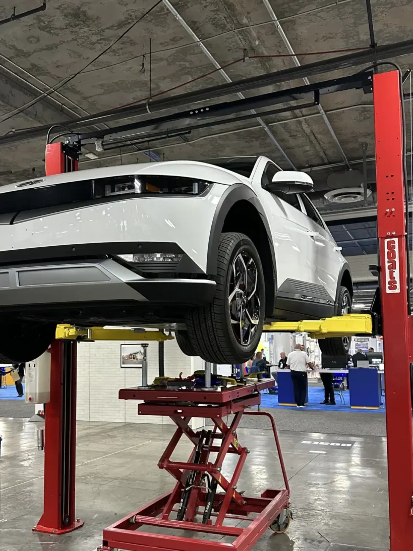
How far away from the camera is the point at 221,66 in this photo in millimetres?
5665

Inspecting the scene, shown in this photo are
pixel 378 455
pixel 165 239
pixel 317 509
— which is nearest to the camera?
pixel 165 239

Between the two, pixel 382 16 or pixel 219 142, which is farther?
pixel 219 142

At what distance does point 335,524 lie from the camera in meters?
4.21

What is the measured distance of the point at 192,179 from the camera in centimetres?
249

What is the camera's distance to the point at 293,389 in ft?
42.4

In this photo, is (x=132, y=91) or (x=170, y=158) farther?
(x=170, y=158)

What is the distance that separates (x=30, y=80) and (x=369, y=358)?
43.8 feet

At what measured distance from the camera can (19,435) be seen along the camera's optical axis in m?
8.94

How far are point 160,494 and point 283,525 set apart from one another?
5.06 feet

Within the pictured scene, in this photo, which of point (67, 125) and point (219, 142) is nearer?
point (67, 125)

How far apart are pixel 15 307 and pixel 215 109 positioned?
8.68ft

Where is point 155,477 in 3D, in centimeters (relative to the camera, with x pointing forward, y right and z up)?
(577, -59, -231)

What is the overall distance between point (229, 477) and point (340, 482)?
1.21 meters

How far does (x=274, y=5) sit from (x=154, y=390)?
11.6 feet

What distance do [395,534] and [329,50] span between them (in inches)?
179

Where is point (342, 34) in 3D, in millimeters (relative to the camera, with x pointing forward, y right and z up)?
(5283, 1315, 2333)

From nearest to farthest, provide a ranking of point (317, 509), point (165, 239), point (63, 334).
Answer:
point (165, 239) → point (63, 334) → point (317, 509)

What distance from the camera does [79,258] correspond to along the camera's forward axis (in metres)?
2.36

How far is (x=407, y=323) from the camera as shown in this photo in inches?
128

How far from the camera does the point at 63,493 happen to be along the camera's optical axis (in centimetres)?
407

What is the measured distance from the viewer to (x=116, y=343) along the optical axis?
10.4m

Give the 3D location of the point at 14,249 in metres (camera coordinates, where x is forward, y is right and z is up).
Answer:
(2.48, -0.93, 0.12)
